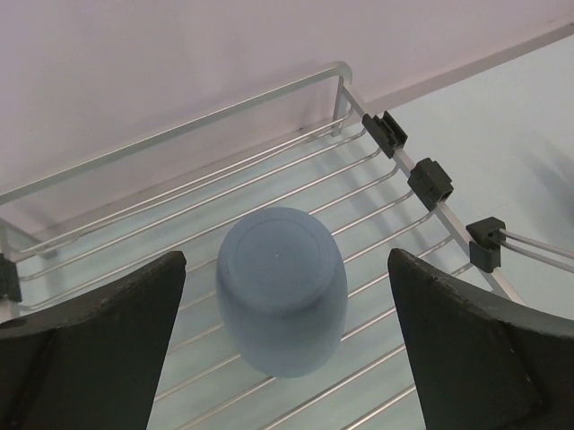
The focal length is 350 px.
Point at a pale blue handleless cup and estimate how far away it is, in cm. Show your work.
Location: (282, 277)
Edges: (216, 292), (347, 292)
Size in pixels = 347 - 216 = 131 px
True size ≈ 5.8 cm
Depth = focal length * true size / size in pixels = 350 * 5.8 / 131 = 15.5 cm
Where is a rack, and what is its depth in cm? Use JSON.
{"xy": [332, 172], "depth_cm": 34.2}
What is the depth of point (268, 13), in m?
0.25
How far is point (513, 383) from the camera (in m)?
0.06
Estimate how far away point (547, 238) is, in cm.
31.4
